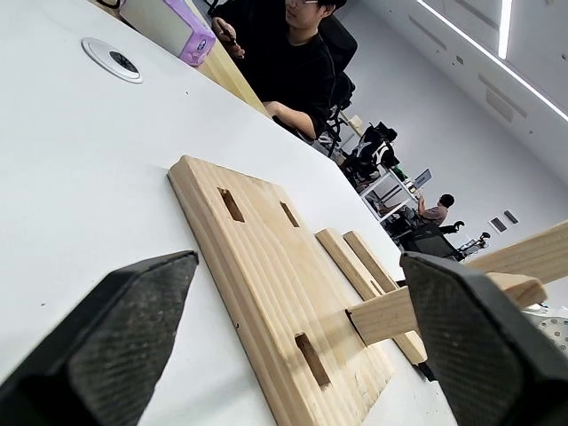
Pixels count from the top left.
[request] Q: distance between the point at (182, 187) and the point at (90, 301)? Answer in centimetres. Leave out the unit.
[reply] 17.3
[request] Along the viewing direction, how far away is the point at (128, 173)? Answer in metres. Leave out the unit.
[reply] 0.201
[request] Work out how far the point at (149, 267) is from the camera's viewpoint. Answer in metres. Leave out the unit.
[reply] 0.070
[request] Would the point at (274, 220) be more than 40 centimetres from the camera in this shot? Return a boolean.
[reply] false
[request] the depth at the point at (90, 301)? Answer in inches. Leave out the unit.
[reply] 2.3
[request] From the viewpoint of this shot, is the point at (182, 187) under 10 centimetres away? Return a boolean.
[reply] false
